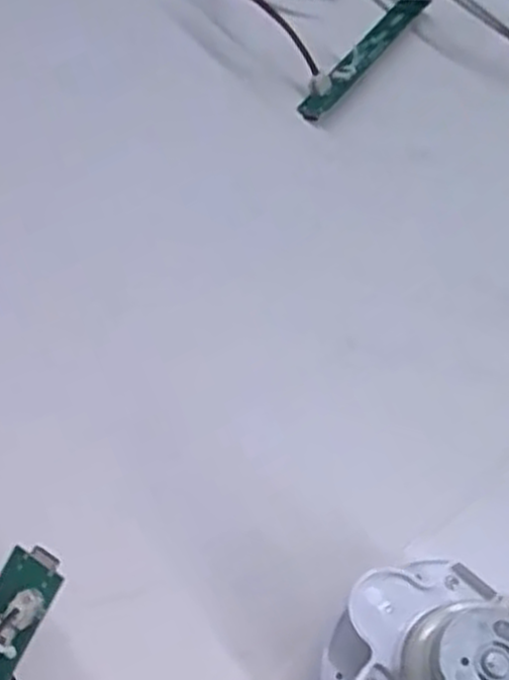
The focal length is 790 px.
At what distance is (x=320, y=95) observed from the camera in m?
0.349

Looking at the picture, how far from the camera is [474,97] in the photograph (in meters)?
0.358

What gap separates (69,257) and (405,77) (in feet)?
1.197

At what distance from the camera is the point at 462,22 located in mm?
377

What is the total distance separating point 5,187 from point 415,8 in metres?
0.353

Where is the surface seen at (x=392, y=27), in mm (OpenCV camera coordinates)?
(62, -141, 372)

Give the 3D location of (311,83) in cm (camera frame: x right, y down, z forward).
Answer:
(2.4, -11.0, 34.9)

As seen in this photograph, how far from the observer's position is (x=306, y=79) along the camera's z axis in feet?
1.146

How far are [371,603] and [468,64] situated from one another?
26.0 centimetres

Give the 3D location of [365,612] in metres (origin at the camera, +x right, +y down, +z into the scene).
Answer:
(0.028, 0.069, 0.200)

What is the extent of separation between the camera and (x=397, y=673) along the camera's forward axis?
0.631 ft

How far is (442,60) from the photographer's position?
0.366 m

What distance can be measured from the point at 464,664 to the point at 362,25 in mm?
296

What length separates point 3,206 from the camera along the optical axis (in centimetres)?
61.7

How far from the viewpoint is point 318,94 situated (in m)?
0.349

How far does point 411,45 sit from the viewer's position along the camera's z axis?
368 millimetres

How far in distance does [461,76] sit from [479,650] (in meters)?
0.267

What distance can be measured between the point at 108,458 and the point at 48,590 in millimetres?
435
